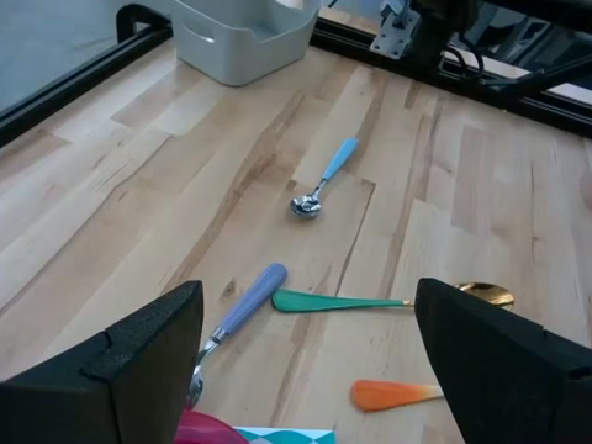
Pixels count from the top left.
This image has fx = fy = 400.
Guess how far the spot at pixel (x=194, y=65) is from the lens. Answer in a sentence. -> The distance between the camera and the spot at pixel (x=194, y=65) comes out to 54.1 cm.
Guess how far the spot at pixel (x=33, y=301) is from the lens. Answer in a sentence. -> The distance between the camera and the spot at pixel (x=33, y=301) comes out to 28.8 cm.
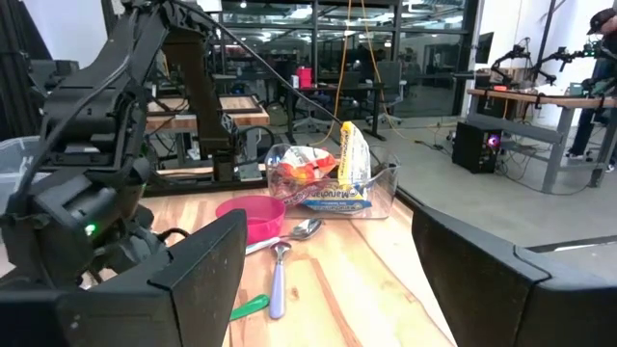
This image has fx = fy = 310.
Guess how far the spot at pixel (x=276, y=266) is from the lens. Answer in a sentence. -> The distance between the camera and the spot at pixel (x=276, y=266) comes out to 44.4 cm.
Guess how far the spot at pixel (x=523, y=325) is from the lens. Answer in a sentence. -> The distance between the camera and the spot at pixel (x=523, y=325) comes out to 6.0 cm.
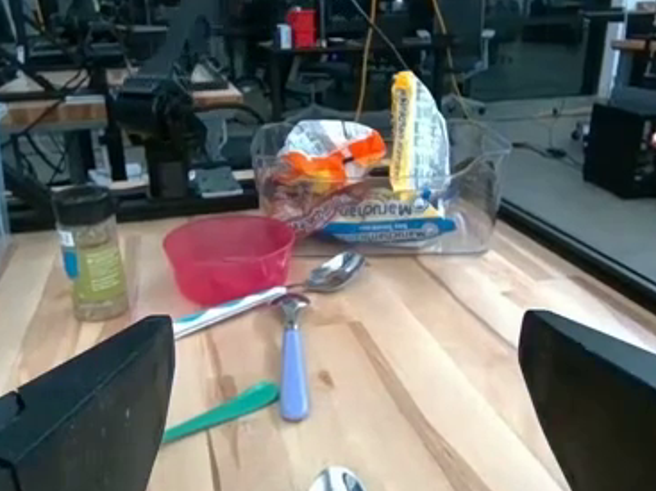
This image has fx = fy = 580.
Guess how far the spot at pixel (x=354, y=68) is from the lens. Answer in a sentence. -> The distance between the camera and the spot at pixel (x=354, y=68) comes out to 437.7 cm.
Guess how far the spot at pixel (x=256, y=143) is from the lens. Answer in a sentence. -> The distance between the camera and the spot at pixel (x=256, y=143) comes out to 60.1 cm.
